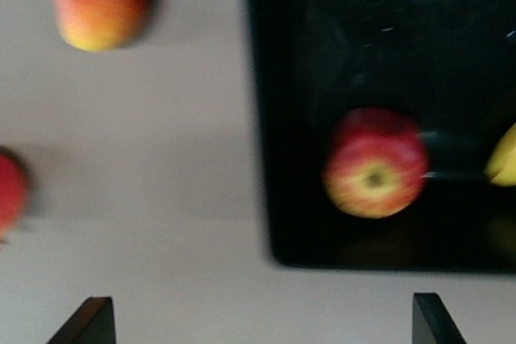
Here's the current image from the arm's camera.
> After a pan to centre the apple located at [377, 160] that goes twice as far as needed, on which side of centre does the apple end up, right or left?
Left.
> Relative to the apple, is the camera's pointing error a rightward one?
No.
